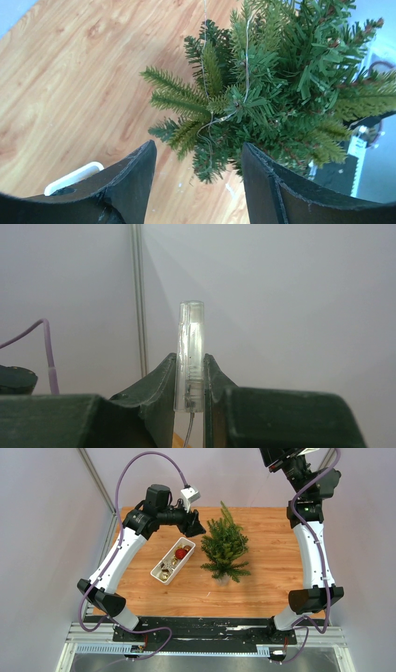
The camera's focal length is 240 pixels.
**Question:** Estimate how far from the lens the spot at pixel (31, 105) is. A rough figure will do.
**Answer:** roughly 482 millimeters

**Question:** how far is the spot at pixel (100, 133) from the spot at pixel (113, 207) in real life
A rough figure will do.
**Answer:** roughly 449 millimeters

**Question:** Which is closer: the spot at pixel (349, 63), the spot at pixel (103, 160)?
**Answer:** the spot at pixel (349, 63)

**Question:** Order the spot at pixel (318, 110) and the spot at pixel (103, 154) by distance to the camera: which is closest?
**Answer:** the spot at pixel (318, 110)

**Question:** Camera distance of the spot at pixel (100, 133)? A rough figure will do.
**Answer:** roughly 487 millimeters

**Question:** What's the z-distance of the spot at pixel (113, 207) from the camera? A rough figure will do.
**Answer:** roughly 73 millimeters

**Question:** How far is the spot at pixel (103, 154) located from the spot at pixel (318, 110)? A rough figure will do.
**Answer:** roughly 423 millimeters

